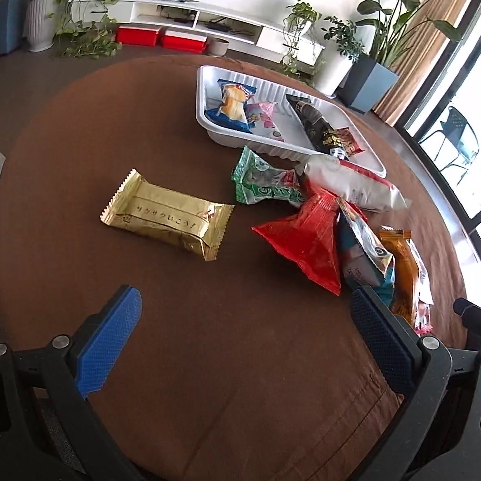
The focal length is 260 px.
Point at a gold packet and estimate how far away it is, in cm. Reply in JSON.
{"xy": [166, 215], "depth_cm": 18.5}
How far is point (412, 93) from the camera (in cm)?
200.0
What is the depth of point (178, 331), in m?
0.157
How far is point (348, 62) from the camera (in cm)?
177.2
